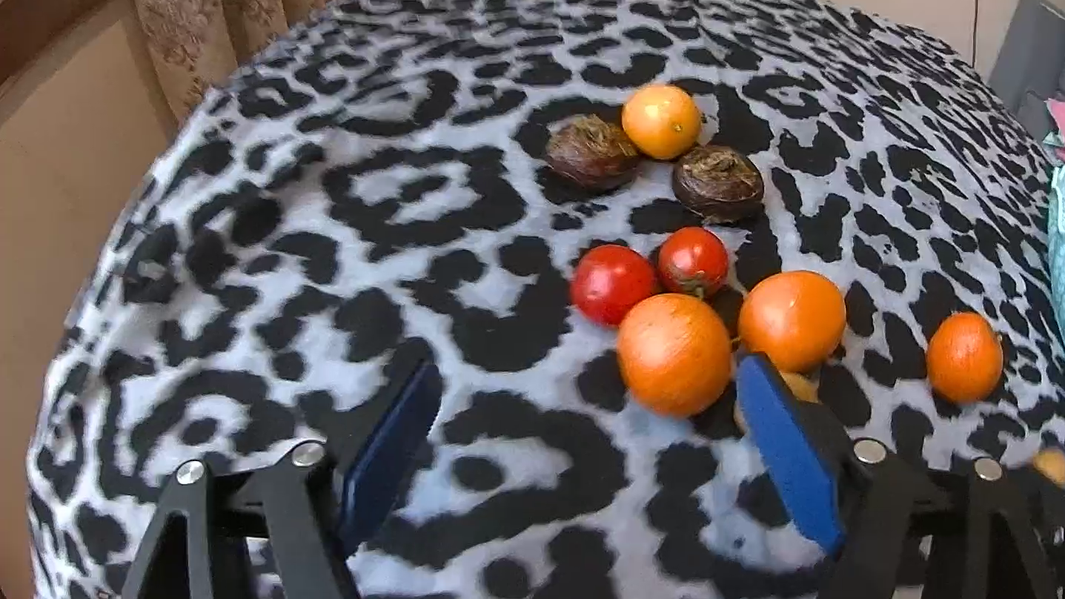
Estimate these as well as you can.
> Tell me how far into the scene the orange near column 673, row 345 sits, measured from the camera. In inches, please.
That's 5.0 inches.
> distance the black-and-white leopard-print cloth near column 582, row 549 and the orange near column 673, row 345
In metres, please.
Somewhere around 0.069 metres.
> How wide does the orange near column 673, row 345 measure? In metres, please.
0.034 metres wide.
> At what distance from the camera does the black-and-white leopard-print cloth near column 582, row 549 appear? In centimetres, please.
11.4 centimetres or so.
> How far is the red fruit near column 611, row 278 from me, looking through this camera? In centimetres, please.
15.5 centimetres from the camera.
